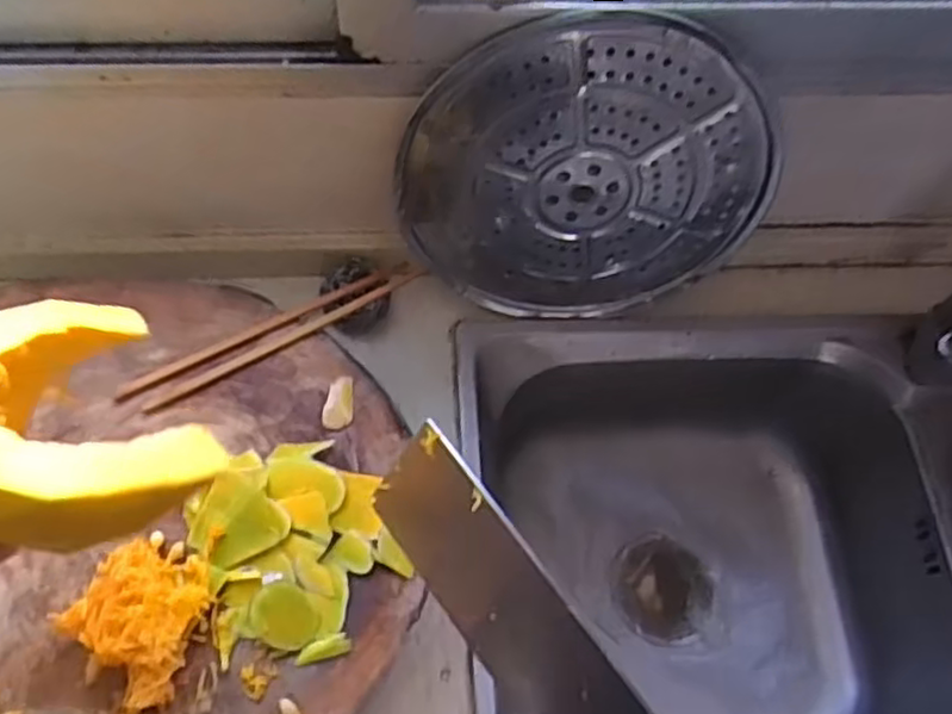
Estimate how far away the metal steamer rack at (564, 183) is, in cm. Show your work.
Endpoints: (396, 164), (781, 164)
Actual size ~ 29.8 cm
Size in pixels = 781 - 396 = 385 px
Focal length ~ 820 px
Distance = focal length * actual size / size in pixels = 820 * 29.8 / 385 = 63.5 cm
